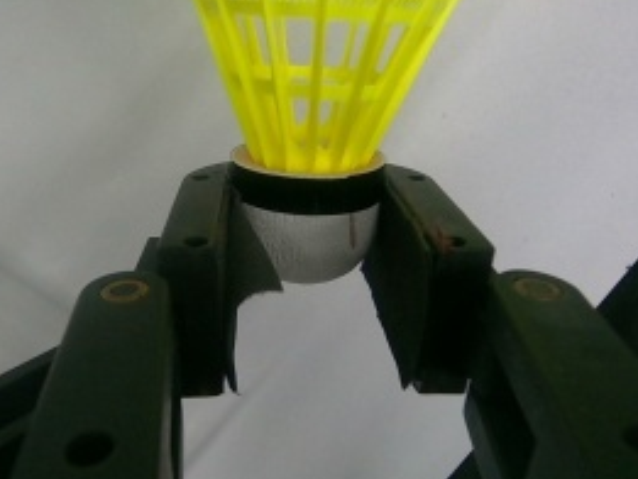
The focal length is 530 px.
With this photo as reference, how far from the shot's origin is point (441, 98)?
0.171 meters

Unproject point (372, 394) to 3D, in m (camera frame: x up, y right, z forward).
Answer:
(-0.054, 0.018, 0.188)

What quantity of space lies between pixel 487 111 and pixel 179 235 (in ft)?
0.426

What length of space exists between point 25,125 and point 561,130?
0.168 meters

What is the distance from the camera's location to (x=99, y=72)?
13.7 cm

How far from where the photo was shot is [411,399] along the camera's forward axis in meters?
0.193

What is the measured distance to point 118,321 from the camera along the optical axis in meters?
0.067

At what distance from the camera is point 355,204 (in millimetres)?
92

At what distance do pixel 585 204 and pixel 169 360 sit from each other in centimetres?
17.7

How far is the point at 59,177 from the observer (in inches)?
5.50

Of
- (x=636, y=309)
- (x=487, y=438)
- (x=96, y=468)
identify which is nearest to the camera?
(x=96, y=468)

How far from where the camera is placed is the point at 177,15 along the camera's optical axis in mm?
140

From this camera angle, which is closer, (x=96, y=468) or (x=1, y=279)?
(x=96, y=468)

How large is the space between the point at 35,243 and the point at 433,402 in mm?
145

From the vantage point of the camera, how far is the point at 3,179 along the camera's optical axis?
13.5cm

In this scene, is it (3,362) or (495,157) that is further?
(495,157)

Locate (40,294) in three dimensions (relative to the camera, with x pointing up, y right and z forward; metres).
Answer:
(-0.016, -0.079, 0.145)
